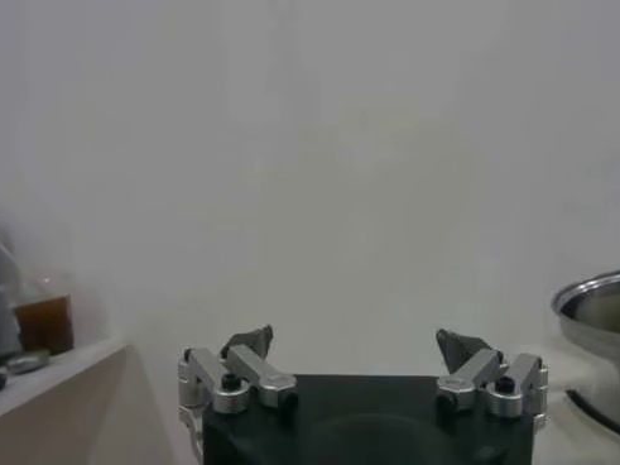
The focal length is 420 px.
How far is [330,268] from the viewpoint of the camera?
0.663 metres

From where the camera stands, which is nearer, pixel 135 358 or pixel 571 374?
pixel 571 374

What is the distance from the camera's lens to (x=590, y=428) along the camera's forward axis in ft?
0.952

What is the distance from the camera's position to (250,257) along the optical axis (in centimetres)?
68.3

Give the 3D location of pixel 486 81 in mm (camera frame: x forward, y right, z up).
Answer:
(611, 266, 227)

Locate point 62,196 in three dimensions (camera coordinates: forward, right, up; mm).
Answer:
(728, -415, 60)

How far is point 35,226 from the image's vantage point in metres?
0.738

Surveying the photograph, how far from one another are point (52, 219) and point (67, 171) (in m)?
0.086

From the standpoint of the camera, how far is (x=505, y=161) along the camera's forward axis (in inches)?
24.08

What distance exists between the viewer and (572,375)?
0.277 metres

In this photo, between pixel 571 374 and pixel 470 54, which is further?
pixel 470 54

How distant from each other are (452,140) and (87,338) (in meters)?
0.687

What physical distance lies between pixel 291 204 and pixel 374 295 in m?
0.195

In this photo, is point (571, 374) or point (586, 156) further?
point (586, 156)

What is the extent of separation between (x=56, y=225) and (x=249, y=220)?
33.7 cm

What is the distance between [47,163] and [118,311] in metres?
0.275

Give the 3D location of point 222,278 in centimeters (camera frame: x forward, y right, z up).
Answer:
(69.2, -14.1, -7.6)

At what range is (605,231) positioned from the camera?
1.948ft

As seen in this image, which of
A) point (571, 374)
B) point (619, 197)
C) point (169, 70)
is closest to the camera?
point (571, 374)

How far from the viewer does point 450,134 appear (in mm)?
622

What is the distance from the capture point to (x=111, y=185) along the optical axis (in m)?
0.713

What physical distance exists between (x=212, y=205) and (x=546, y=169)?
0.521 m

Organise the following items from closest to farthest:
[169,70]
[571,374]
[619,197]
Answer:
[571,374] → [619,197] → [169,70]
